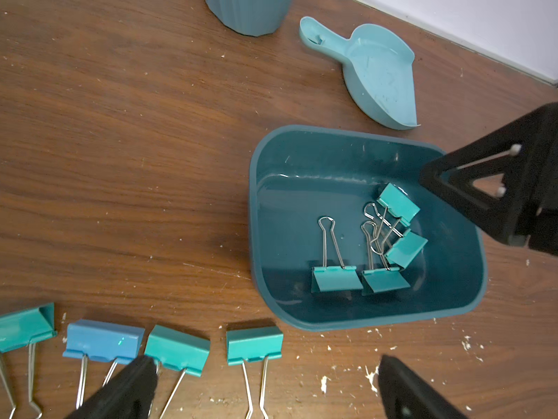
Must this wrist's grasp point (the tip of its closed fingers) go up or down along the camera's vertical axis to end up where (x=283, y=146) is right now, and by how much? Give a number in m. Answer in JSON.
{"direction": "up", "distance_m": 0.113}

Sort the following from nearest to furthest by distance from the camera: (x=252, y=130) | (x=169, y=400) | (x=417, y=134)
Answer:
(x=169, y=400) < (x=252, y=130) < (x=417, y=134)

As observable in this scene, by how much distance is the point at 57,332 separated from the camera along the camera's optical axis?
17.1 cm

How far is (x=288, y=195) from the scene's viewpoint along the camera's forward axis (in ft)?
0.885

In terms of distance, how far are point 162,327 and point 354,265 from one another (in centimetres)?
20.8

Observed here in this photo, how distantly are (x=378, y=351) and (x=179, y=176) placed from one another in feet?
0.923

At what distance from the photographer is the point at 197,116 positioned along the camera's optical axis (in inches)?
10.27

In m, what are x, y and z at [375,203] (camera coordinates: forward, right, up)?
(0.308, 0.120, 0.007)

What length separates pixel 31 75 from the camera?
214 millimetres

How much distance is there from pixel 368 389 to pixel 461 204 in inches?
8.05

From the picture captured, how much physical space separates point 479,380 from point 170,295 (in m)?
0.389

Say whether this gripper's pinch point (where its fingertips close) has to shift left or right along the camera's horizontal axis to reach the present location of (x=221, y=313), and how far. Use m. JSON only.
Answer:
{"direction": "left", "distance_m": 0.049}

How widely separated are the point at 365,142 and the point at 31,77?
330 mm

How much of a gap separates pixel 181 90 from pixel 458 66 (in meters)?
0.497

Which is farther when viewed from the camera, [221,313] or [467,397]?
[467,397]

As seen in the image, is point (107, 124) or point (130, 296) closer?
point (130, 296)

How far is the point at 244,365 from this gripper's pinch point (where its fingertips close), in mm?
148

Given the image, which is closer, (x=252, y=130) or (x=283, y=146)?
(x=283, y=146)

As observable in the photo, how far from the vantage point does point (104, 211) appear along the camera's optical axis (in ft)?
0.674

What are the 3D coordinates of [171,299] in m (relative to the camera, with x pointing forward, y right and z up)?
(0.206, -0.100, -0.078)

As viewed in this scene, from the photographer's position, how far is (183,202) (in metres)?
0.232

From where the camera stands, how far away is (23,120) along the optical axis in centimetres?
20.2

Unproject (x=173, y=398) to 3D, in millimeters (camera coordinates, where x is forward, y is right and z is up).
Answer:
(187, -90, -151)

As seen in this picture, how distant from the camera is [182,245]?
0.725 ft

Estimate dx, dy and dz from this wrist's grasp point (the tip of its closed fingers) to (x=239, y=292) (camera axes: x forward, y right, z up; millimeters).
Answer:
(136, -33, -23)

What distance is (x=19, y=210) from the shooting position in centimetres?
18.4

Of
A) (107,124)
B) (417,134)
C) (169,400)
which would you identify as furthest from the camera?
(417,134)
